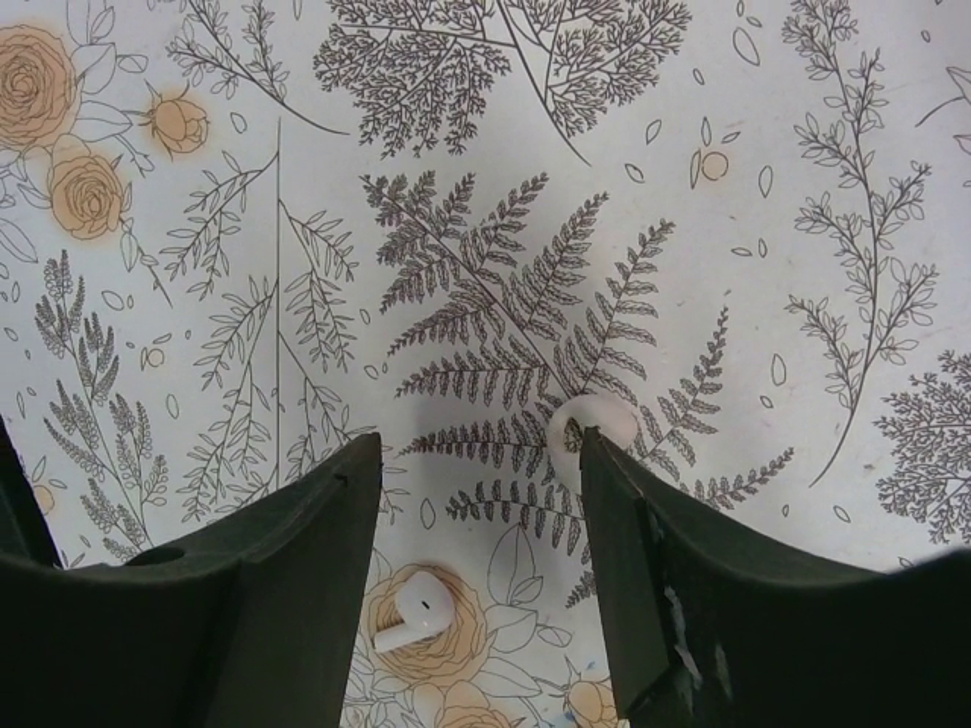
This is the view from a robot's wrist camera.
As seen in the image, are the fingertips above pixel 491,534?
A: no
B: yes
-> B
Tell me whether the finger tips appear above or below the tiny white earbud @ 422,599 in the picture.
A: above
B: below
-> A
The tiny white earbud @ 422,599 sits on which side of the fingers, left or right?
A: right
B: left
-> B
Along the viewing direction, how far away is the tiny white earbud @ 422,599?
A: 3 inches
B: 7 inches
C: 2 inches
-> B
